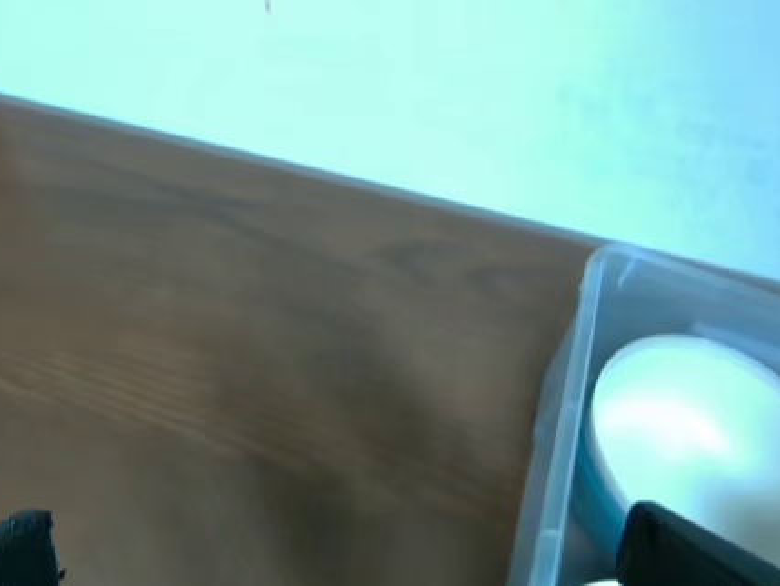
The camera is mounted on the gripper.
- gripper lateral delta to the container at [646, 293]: right by 24.0 cm
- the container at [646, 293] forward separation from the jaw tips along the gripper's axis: 33.7 cm
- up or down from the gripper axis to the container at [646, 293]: down
